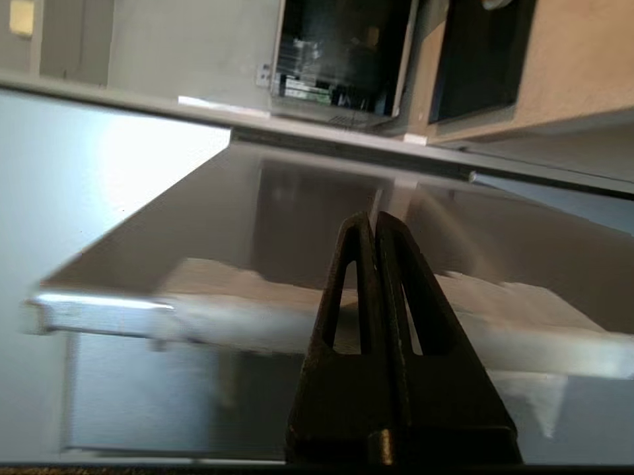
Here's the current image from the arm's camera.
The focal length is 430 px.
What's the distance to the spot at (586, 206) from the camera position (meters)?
Approximately 0.785 m.
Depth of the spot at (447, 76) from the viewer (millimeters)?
Depth: 717 mm.
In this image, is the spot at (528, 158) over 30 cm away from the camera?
yes
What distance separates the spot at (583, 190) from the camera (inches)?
Somewhere near 30.9 in.
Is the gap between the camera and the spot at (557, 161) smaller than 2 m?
yes
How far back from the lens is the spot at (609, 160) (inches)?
About 31.3 in.
